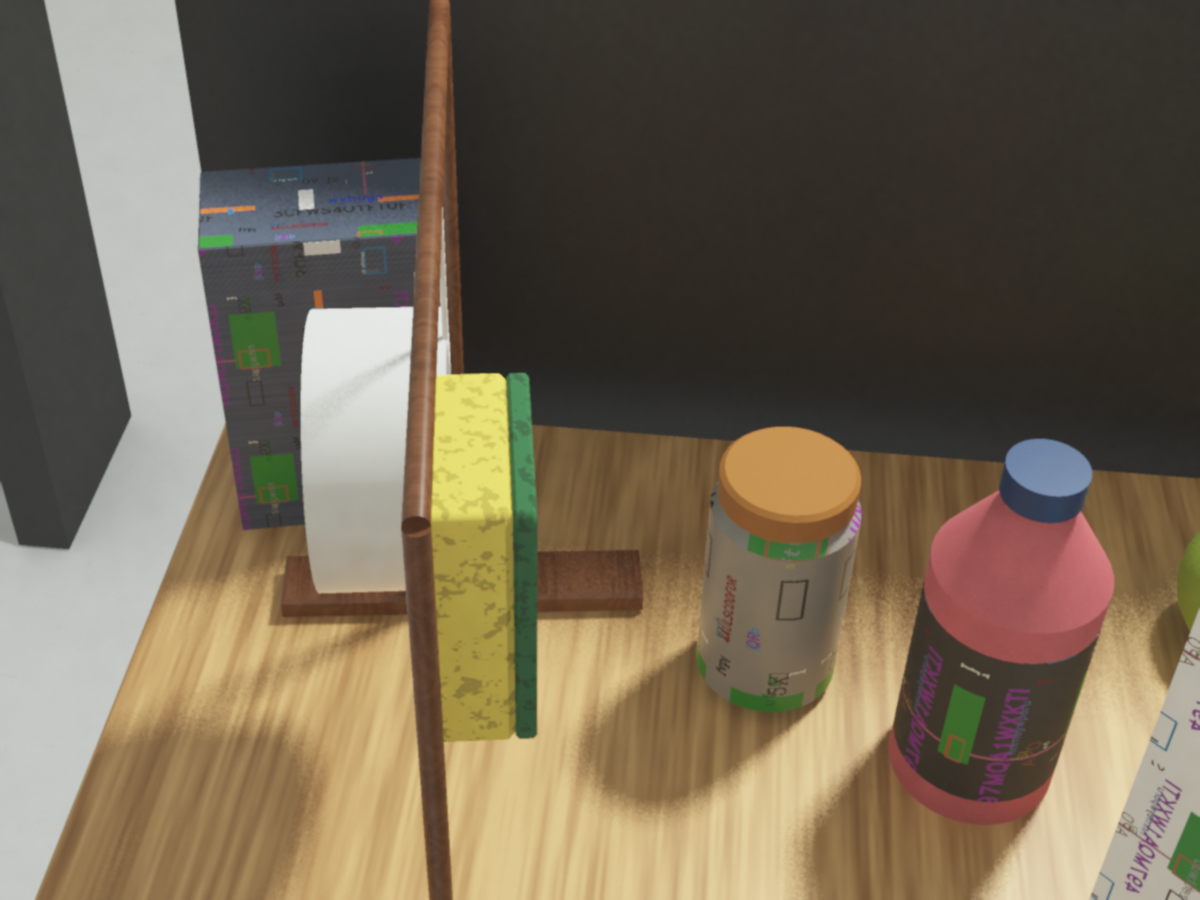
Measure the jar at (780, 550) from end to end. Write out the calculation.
Actual size ≈ 12.3 cm
Endpoints: (765, 711), (793, 427)
Size in pixels = sqrt((793 - 765)^2 + (711 - 427)^2) = 285 px
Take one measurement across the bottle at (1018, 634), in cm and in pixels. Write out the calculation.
Actual size ≈ 6.5 cm
Endpoints: (919, 603), (1091, 658)
Size in pixels = sqrt((1091 - 919)^2 + (658 - 603)^2) = 181 px
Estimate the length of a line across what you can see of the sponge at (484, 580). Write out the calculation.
Actual size ≈ 10.2 cm
Endpoints: (484, 374), (484, 740)
Size in pixels = 740 - 374 = 366 px
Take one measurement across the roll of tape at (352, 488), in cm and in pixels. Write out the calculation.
Actual size ≈ 9.9 cm
Endpoints: (350, 591), (357, 309)
Size in pixels = sqrt((357 - 350)^2 + (591 - 309)^2) = 282 px
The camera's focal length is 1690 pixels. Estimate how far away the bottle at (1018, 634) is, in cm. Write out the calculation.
Distance = focal length * actual size / size in pixels = 1690 * 6.5 / 181 = 60.7 cm
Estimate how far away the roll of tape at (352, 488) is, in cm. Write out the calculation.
Distance = focal length * actual size / size in pixels = 1690 * 9.9 / 282 = 59.3 cm
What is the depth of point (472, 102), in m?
0.77
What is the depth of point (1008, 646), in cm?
60.8
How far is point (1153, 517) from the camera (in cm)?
81.3
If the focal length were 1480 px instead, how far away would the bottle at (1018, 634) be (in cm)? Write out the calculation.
Distance = focal length * actual size / size in pixels = 1480 * 6.5 / 181 = 53.1 cm
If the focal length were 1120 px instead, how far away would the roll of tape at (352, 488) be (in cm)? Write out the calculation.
Distance = focal length * actual size / size in pixels = 1120 * 9.9 / 282 = 39.3 cm
